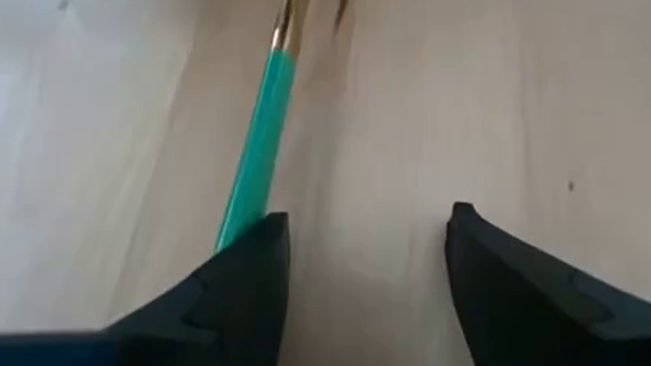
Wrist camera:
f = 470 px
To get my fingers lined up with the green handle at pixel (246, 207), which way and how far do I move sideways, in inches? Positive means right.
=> -1
